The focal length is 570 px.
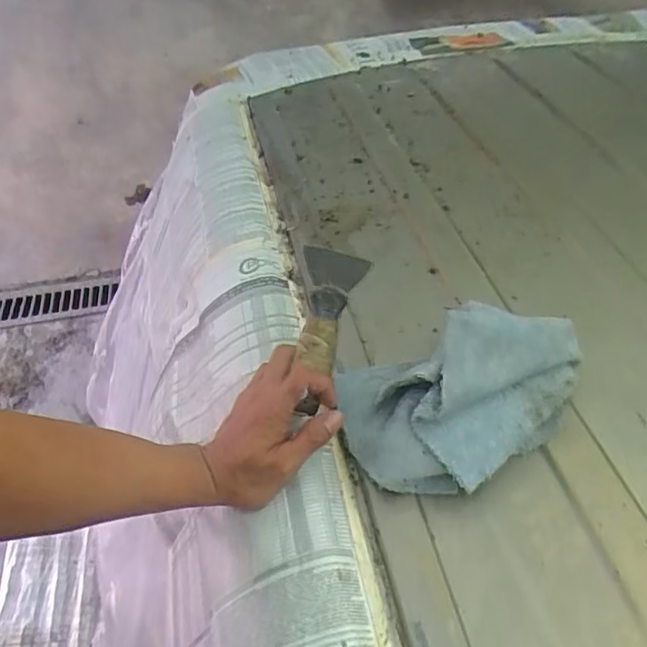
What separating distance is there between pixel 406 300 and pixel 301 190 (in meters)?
0.27

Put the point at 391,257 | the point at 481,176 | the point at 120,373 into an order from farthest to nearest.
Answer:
the point at 120,373
the point at 481,176
the point at 391,257

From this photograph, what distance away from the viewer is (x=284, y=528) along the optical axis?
1.491ft

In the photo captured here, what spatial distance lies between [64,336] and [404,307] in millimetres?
2500

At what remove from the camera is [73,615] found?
1255mm

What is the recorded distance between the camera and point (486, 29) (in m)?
1.24

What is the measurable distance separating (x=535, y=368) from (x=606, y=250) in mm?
258

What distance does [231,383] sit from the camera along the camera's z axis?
57.0 centimetres

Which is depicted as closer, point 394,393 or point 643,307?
point 394,393

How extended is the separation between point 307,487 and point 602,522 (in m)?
0.23

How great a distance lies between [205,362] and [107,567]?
21.27 inches

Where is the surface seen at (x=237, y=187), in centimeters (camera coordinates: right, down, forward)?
(-12.0, -19.0, 79.9)

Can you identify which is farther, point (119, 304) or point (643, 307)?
point (119, 304)

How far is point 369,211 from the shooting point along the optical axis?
73.6 centimetres

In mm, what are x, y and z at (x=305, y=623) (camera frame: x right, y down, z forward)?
(-13, 211, 403)

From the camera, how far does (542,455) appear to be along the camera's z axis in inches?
18.69

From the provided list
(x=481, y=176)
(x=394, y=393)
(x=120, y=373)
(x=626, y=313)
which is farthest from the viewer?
(x=120, y=373)

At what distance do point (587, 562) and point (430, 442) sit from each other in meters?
0.14

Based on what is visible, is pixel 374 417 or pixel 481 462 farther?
pixel 374 417

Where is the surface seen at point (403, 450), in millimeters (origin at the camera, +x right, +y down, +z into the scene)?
(63, 100, 450)

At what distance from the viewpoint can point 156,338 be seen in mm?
847

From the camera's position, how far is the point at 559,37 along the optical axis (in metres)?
1.22

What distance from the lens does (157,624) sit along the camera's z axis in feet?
2.14
